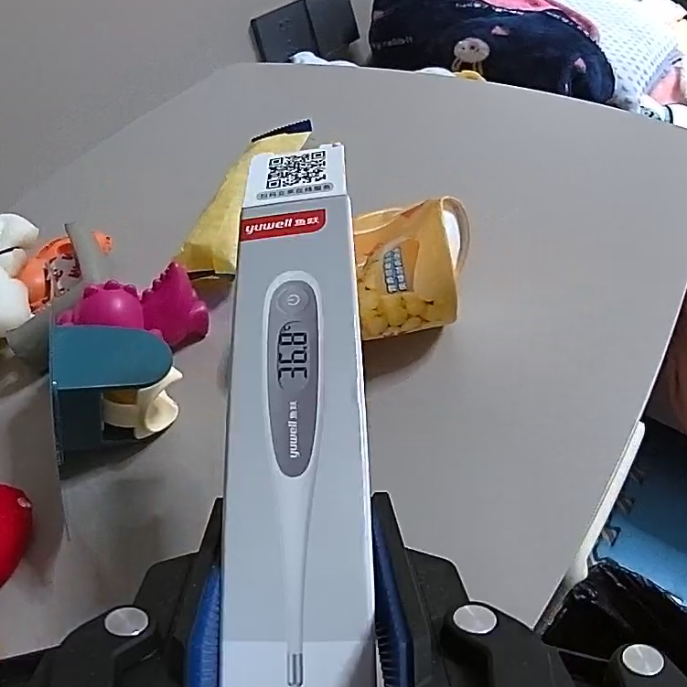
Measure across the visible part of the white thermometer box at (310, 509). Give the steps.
Actual size ≈ 2.5 cm
Endpoints: (224, 510), (369, 509)
Apparent size = √((369 - 224)² + (510 - 509)²) = 145 px
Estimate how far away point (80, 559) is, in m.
0.193
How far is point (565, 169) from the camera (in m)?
0.286
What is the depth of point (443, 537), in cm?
17.1
